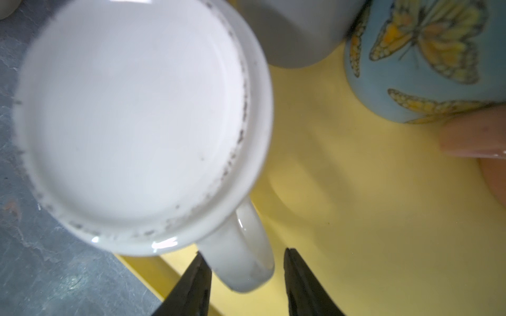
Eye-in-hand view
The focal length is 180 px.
Input: If you tore the picture into two strips with a vertical tear separating the butterfly mug near (x=426, y=50) from the rim-up grey mug near (x=299, y=29), which strip would the butterfly mug near (x=426, y=50) be on, the right or left strip?
Output: right
Input: Name the side of the butterfly mug near (x=426, y=50) where the rim-up grey mug near (x=299, y=29) is, right or left.
Output: left
